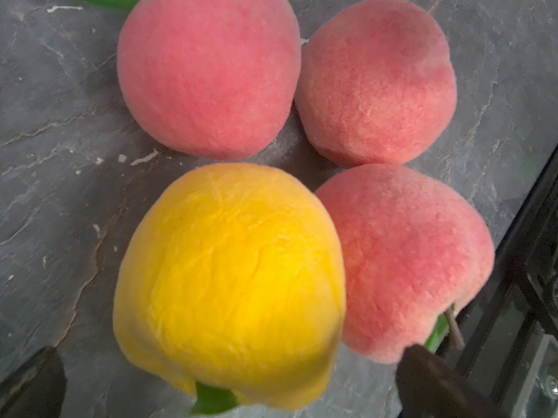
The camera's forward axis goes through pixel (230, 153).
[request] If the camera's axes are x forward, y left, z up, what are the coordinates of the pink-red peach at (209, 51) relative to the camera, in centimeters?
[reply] (11.2, 0.6, 3.3)
